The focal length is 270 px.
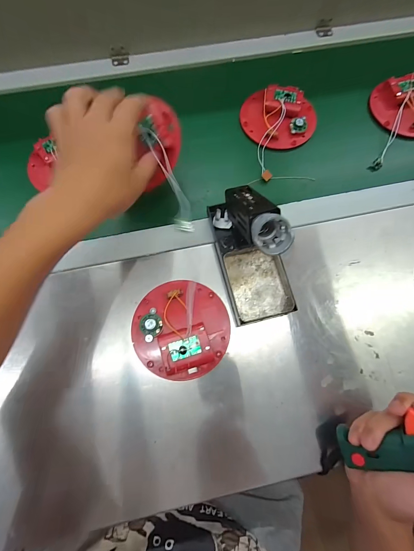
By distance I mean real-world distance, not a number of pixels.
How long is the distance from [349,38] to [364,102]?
0.15 m

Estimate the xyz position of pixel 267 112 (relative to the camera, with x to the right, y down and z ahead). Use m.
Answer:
(0.098, -0.266, 0.438)

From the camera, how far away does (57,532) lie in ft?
1.21

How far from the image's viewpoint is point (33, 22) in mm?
426

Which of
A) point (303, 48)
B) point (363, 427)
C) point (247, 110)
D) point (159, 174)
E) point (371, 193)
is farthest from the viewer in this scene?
point (303, 48)

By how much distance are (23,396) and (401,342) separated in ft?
1.70

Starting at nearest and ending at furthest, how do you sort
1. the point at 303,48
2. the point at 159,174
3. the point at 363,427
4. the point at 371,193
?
the point at 363,427 → the point at 159,174 → the point at 371,193 → the point at 303,48

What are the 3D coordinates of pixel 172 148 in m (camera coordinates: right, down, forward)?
(-0.042, -0.157, 0.332)

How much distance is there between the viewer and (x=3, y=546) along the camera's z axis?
325 mm

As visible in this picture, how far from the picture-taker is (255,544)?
1.139 feet

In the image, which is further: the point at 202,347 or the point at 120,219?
the point at 120,219

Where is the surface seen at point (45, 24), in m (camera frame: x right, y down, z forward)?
(-0.258, -0.403, 0.431)

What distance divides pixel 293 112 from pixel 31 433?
62.9cm

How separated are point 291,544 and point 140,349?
0.36 metres

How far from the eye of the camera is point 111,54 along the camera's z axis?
482 millimetres

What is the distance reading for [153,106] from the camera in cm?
33.1

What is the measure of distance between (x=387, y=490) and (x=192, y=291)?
0.27 m

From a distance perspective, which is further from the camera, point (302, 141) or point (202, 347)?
point (302, 141)

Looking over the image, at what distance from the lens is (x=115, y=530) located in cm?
34.4

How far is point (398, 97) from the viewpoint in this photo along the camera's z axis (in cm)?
44.8

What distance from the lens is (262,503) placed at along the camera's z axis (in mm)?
380

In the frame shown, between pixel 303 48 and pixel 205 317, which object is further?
pixel 303 48

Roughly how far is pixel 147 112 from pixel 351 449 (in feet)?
1.44
